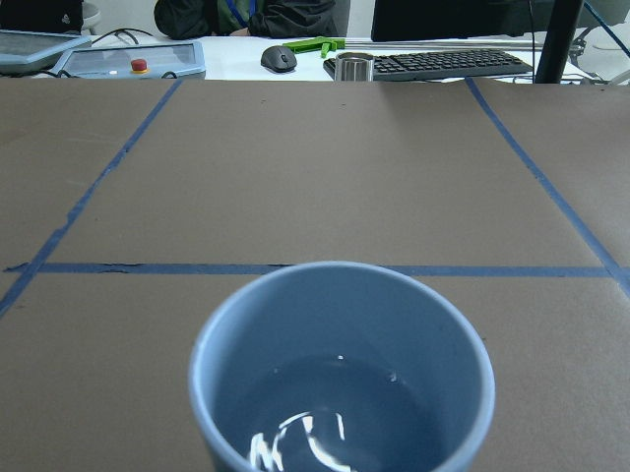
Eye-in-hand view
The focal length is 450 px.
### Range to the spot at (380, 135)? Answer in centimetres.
About 49.7 centimetres.

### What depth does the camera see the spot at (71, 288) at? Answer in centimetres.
About 29.6 centimetres.

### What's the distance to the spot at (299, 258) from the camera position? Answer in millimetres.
About 325 millimetres.

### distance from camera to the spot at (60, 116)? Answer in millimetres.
About 529 millimetres.

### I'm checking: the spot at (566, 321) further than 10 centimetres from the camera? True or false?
True.

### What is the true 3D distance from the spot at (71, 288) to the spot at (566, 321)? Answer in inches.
About 12.4 inches.

